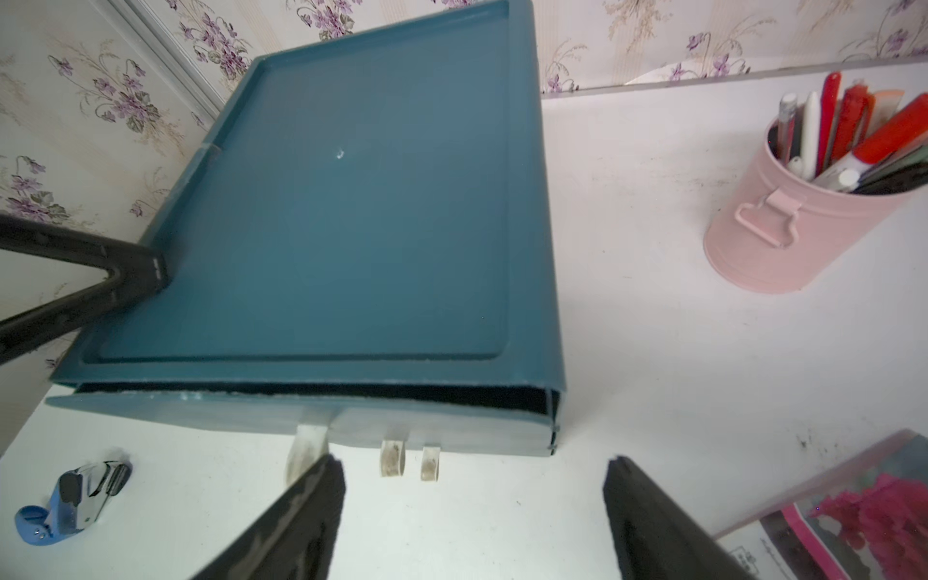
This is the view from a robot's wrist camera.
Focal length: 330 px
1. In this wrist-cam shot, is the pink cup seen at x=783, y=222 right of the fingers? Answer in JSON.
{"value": true}
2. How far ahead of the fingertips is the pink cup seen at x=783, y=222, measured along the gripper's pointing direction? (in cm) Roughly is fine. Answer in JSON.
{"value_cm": 17}
